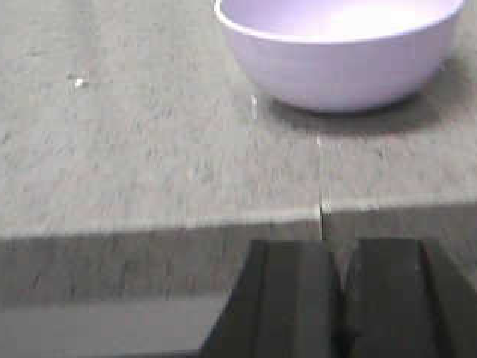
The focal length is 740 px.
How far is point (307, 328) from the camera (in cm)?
9.3
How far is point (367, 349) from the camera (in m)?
0.09
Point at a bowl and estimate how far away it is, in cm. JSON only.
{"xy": [370, 12], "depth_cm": 45.9}
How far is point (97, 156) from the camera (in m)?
0.38
